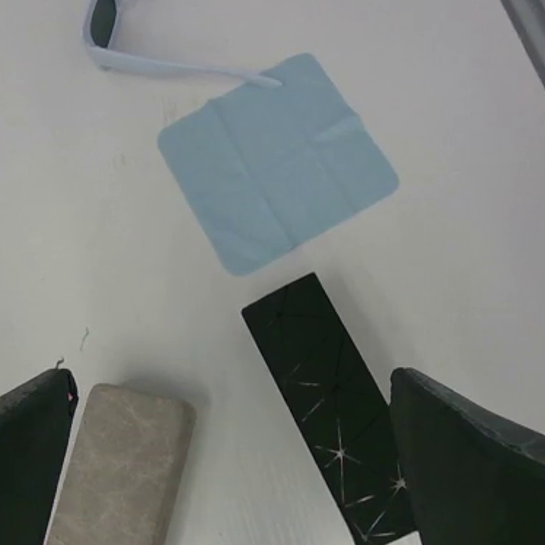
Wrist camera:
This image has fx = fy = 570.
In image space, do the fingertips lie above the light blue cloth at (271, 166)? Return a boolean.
false
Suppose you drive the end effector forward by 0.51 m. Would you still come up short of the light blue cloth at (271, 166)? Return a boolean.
false
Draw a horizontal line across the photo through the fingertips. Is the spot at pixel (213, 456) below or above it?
below
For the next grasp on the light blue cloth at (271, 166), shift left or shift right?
right
